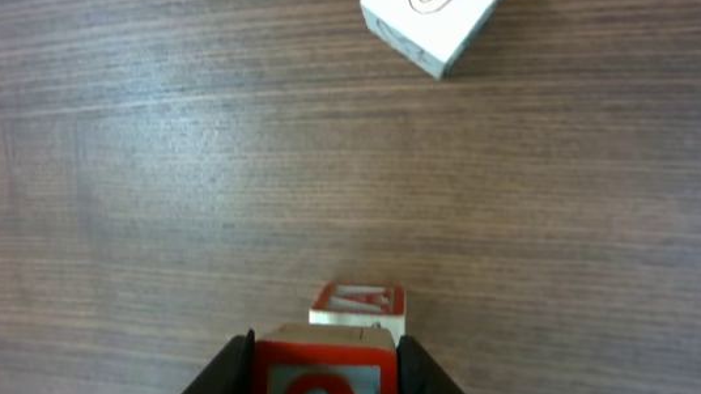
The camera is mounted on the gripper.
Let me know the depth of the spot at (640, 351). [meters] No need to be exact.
0.15 meters
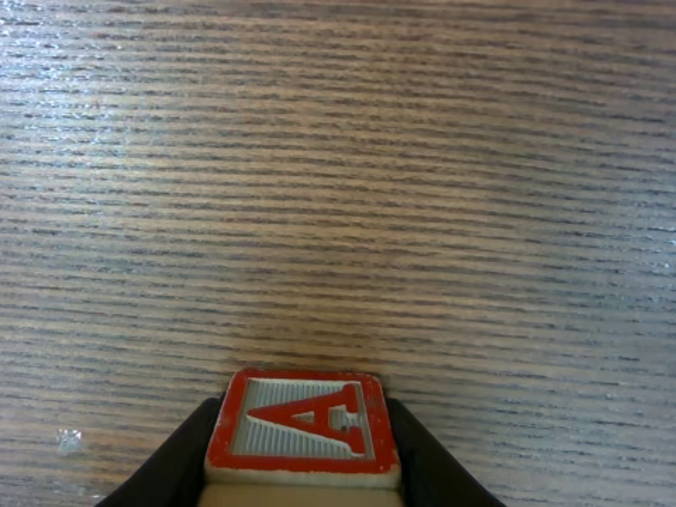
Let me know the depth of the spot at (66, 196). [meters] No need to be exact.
0.09 meters
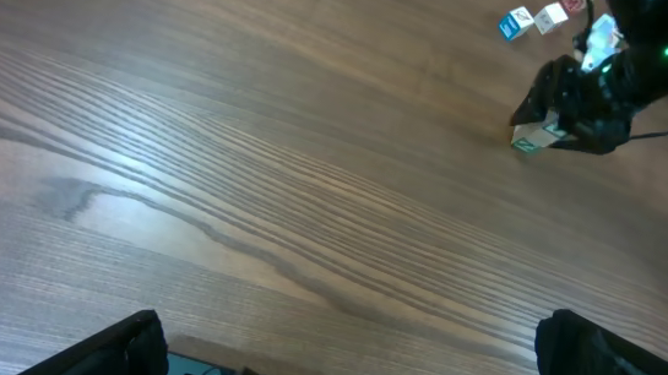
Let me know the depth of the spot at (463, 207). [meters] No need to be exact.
0.48 meters
